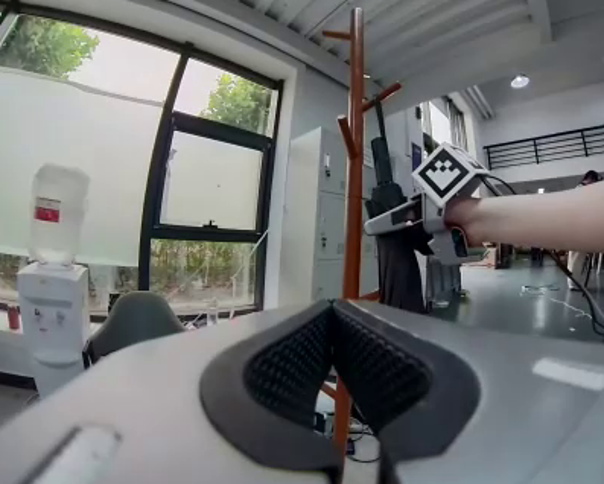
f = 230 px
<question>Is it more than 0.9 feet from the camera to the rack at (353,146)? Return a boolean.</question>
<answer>true</answer>
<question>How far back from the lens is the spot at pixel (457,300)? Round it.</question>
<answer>Roughly 8 feet.</answer>
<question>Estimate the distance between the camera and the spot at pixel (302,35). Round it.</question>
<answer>Somewhere near 5 feet.</answer>
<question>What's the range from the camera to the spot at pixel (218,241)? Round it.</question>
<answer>6 feet.</answer>
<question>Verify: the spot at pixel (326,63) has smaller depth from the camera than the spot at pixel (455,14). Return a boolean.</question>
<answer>false</answer>
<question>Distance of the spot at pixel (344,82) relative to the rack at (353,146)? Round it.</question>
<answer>Looks like 7 feet.</answer>
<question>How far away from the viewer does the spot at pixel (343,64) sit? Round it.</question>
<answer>Around 6 feet.</answer>
